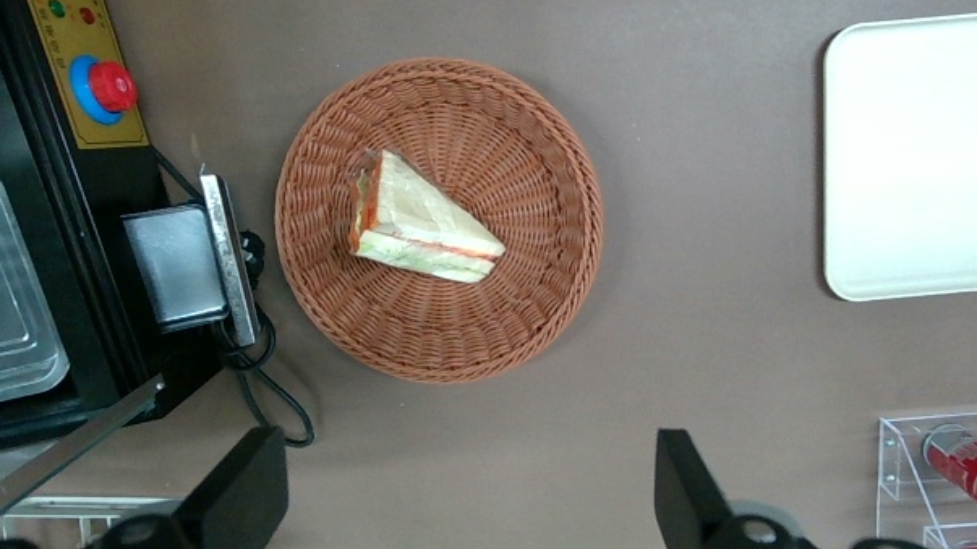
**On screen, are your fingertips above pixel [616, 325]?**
no

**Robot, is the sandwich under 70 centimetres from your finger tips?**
yes

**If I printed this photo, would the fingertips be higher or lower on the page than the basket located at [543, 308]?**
lower

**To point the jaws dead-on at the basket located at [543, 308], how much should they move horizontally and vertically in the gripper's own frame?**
3.4 centimetres right, then 8.6 centimetres down

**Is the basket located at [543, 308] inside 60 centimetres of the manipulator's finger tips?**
yes

